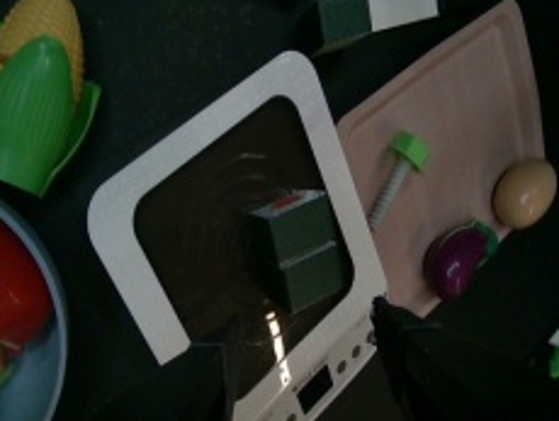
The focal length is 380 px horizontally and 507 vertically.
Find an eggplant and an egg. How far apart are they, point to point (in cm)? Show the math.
Eggplant: pixel (460, 259), depth ~ 30.5 cm
Egg: pixel (526, 188), depth ~ 32.9 cm
Gap across the image ~ 8.2 cm
Depth gap = 32.9 - 30.5 = 2.4 cm
Total distance = sqrt(gap across the image**2 + depth gap**2) = sqrt(8.2**2 + 2.4**2) = 8.5 cm
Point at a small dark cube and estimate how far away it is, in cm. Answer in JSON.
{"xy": [300, 244], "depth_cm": 21.6}
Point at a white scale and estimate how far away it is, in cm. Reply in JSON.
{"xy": [215, 220], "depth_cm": 23.0}
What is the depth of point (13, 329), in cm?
19.2
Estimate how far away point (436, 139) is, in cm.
32.0
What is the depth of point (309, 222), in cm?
21.7
